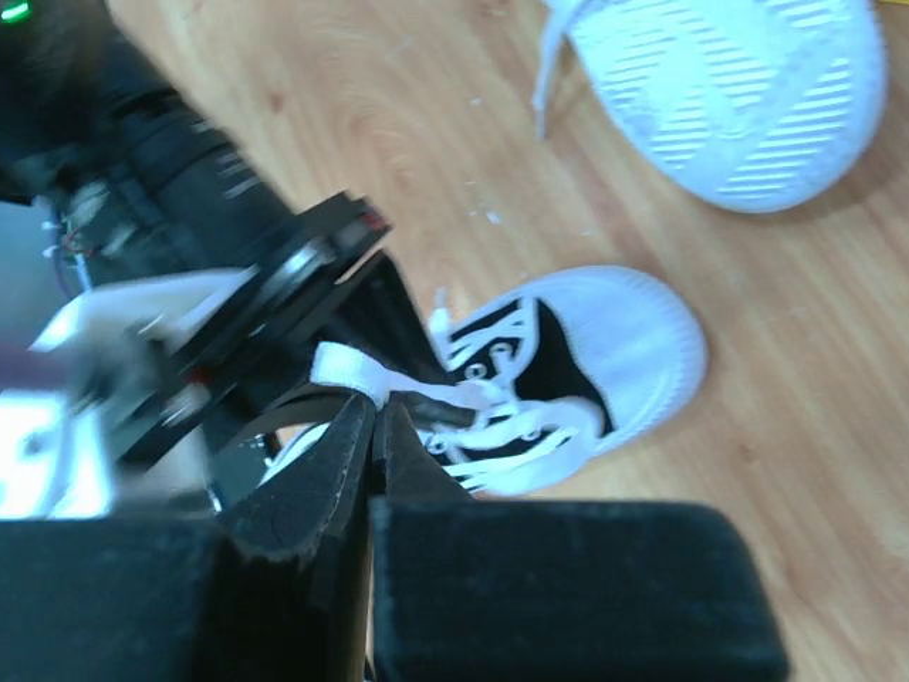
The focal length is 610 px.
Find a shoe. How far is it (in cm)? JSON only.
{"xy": [740, 84], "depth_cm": 23.8}
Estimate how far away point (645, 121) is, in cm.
27.1
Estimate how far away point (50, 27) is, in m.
0.136
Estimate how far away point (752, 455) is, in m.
0.280
